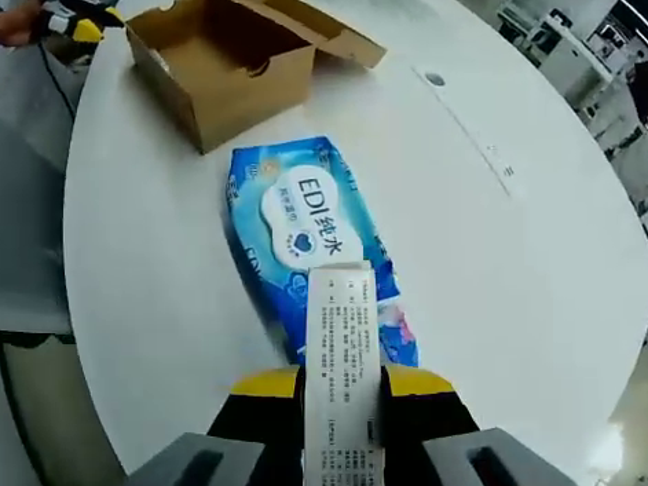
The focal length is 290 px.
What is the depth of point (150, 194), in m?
0.260
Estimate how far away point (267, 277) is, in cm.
21.9
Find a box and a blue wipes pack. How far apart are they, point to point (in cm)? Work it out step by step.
Box: at (226, 55), depth ~ 36.4 cm
Blue wipes pack: at (296, 207), depth ~ 24.6 cm
Difference across the image ~ 29.9 cm
Depth difference = 36.4 - 24.6 = 11.8 cm
Distance = sqrt(difference across the image**2 + depth difference**2) = sqrt(29.9**2 + 11.8**2) = 32.1 cm
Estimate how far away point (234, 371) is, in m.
0.219
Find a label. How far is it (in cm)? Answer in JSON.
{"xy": [343, 388], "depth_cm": 9.2}
